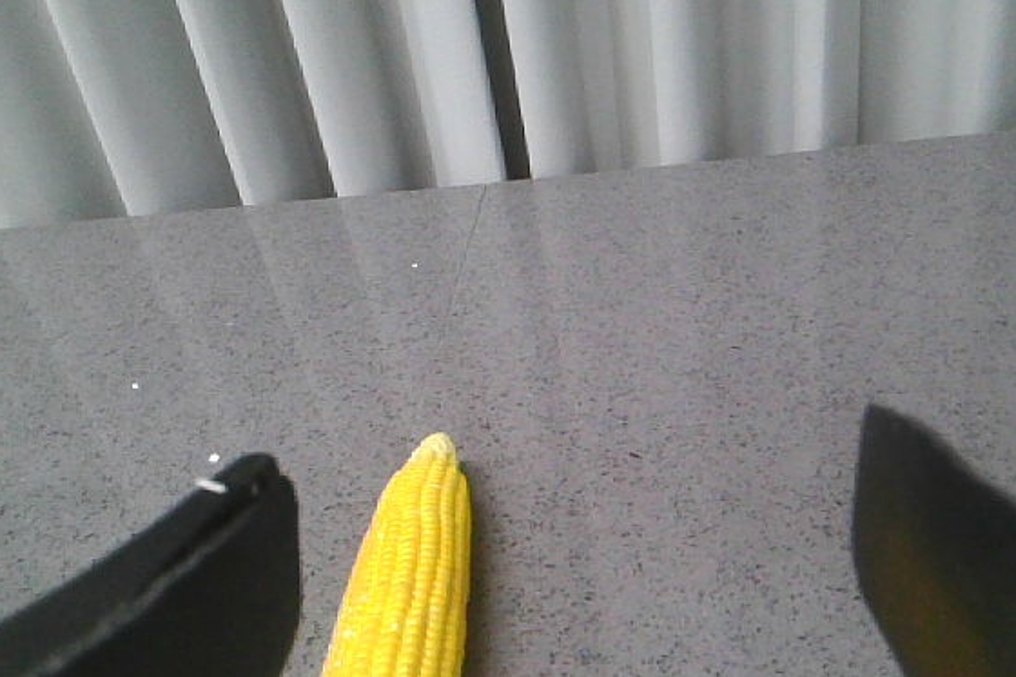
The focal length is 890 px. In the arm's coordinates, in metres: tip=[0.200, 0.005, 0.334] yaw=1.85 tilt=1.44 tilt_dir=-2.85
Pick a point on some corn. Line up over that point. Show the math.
Corn: pixel (398, 639)
Where the gripper would land: below the image
Offset right in the image ≈ -0.092 m
Offset up in the image ≈ 0.132 m
Image right, in the arm's axes = (cos(yaw), sin(yaw)) = (cos(1.85), sin(1.85)) = (-0.276, 0.961)
Image up, in the arm's axes = (-sin(yaw), cos(yaw)) = (-0.961, -0.276)
Move = offset right × image right + offset up × image up = -0.092 × (-0.276, 0.961) + 0.132 × (-0.961, -0.276) = (-0.101, -0.125) m
Target = tip + move = (0.200, 0.005) + (-0.101, -0.125) = (0.099, -0.120) m
Length of the move = √((-0.101)² + (-0.125)²) = 0.161 m
Lined up already (within 0.02 m)? 0.161 ≥ 0.02, so no
